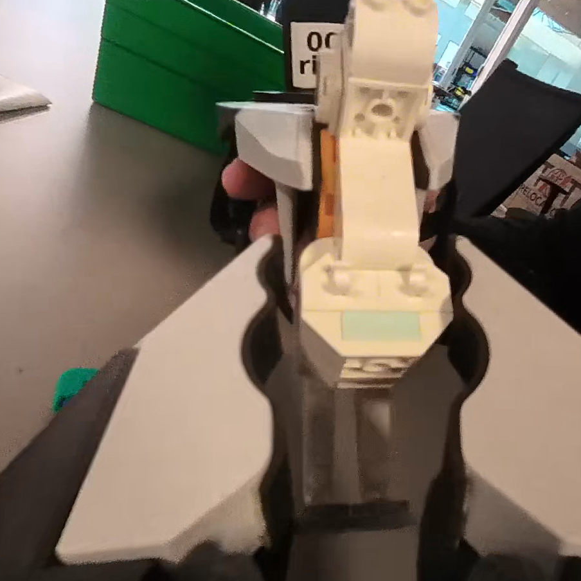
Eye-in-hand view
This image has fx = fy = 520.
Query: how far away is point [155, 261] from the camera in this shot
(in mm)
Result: 290
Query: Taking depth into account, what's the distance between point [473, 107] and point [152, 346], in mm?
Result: 1197
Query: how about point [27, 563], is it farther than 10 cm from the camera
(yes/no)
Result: no
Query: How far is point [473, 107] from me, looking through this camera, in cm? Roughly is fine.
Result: 112
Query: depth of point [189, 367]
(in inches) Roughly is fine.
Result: 4
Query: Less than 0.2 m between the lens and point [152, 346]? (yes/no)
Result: yes
